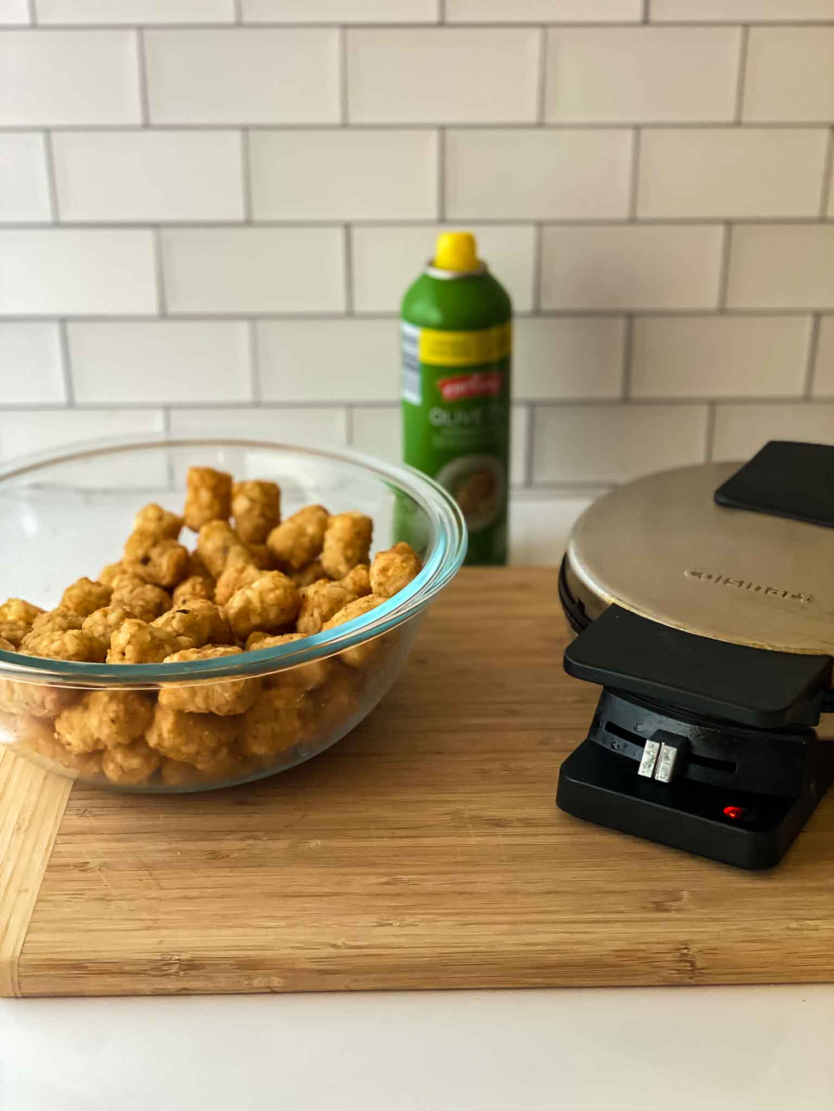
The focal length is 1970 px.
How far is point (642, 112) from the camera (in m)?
1.010
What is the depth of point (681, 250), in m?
1.040
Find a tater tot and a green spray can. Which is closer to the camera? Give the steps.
Tater tot: pixel (210, 691), depth ≈ 76.5 cm
Green spray can: pixel (461, 388), depth ≈ 98.1 cm
Compare the depths: 76.5 < 98.1
Closer to the camera: tater tot
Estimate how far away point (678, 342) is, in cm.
105.8
